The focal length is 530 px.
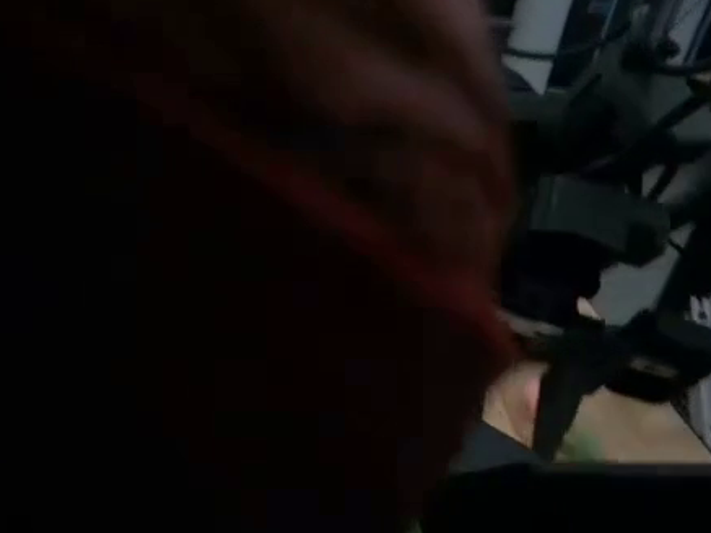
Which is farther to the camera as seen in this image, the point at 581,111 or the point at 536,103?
the point at 536,103

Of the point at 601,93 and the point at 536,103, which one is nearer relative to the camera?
the point at 601,93

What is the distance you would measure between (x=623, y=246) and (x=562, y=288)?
0.146ft

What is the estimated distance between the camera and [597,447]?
530mm

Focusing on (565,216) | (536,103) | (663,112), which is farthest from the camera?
(536,103)

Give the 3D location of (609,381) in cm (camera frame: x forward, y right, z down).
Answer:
(31.5, 14.3, 6.5)

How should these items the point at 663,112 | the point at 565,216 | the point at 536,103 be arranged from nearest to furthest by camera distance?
the point at 565,216
the point at 663,112
the point at 536,103

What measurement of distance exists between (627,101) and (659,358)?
137mm

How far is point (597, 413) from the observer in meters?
0.573

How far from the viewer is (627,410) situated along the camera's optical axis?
58.7 cm

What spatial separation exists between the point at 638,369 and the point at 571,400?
0.053 meters

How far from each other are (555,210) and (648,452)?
1.265ft

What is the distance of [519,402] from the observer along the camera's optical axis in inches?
21.16

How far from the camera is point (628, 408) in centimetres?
59.0

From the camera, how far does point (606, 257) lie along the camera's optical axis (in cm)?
27.1

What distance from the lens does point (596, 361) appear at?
29.2 centimetres

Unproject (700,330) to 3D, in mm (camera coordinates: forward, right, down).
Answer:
(292, 177, 33)

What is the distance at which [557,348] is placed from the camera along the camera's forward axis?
29.8cm

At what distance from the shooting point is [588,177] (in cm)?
30.9

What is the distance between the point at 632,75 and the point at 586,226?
3.87 inches

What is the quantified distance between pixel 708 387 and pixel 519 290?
408 mm

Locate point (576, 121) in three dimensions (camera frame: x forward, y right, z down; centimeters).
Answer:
(31.0, 12.3, -8.2)

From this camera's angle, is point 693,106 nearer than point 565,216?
No
